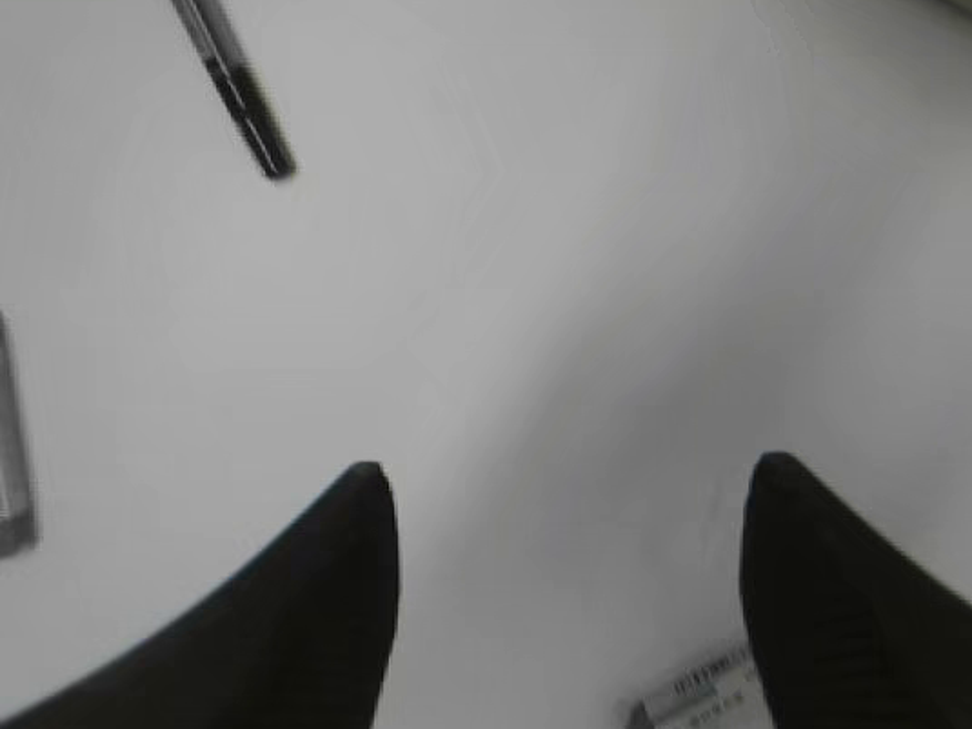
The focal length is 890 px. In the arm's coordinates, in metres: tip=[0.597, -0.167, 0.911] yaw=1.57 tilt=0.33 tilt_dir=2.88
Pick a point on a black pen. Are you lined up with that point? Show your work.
Black pen: at (215, 49)
Spot straight below the gripper: (527, 384)
Error right in the image ≈ -0.077 m
Error up in the image ≈ 0.088 m
Image right, in the arm's axes = (cos(yaw), sin(yaw)) = (cos(1.57), sin(1.57)) = (0.001, 1.000)
Image up, in the arm's axes = (-sin(yaw), cos(yaw)) = (-1.000, 0.001)
Move = error right × image right + error up × image up = -0.077 × (0.001, 1.000) + 0.088 × (-1.000, 0.001) = (-0.088, -0.077) m
Goal = tip + move = (0.597, -0.167) + (-0.088, -0.077) = (0.509, -0.244) m
Length of the move = √((-0.088)² + (-0.077)²) = 0.117 m
Lined up (within 0.02 m)? 0.117 ≥ 0.02, so no
